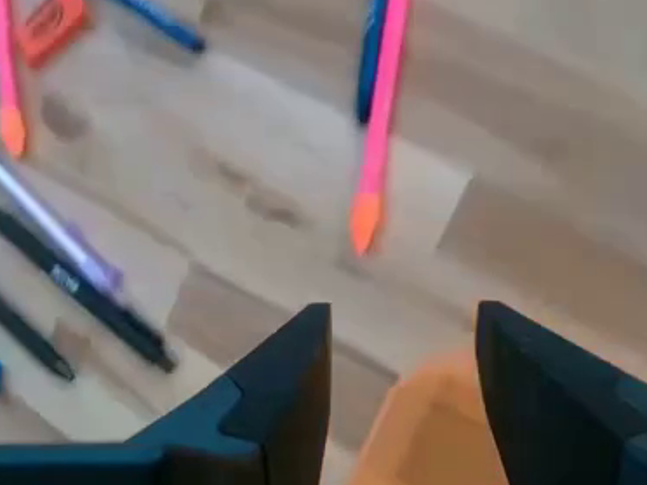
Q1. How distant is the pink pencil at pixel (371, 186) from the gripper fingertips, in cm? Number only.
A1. 13.0

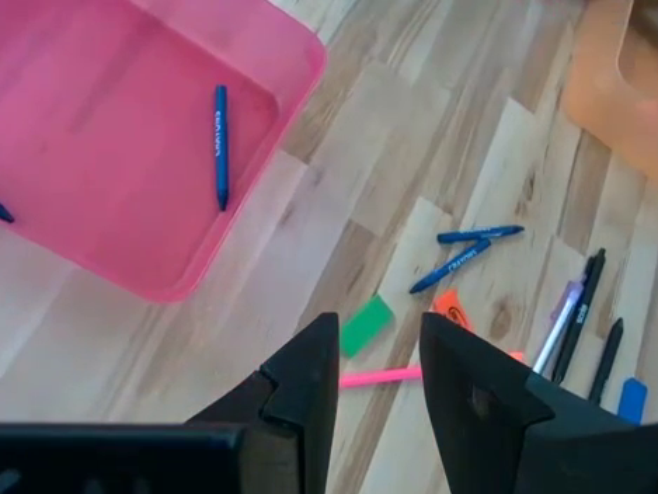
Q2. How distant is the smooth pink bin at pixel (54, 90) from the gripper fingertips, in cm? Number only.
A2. 27.9

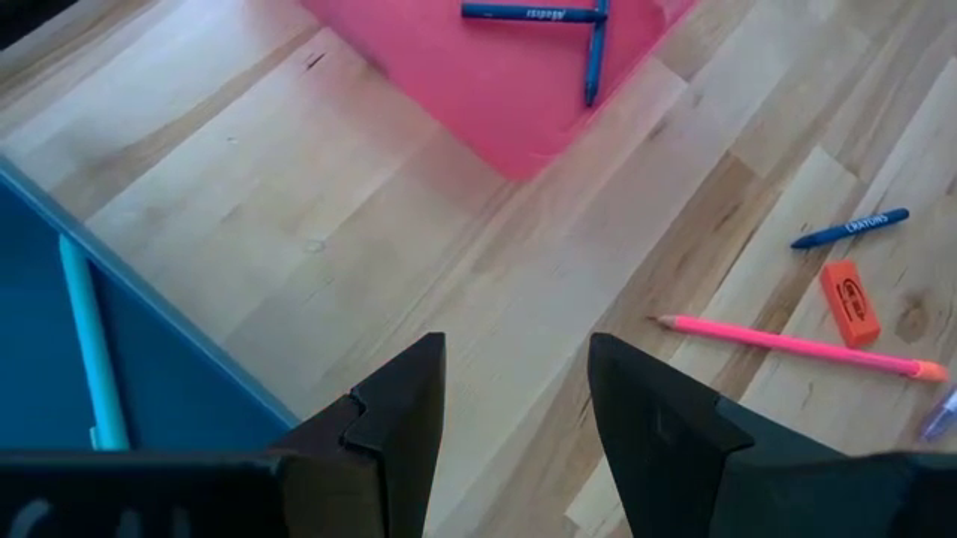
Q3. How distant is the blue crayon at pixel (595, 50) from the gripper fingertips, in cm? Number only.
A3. 25.0

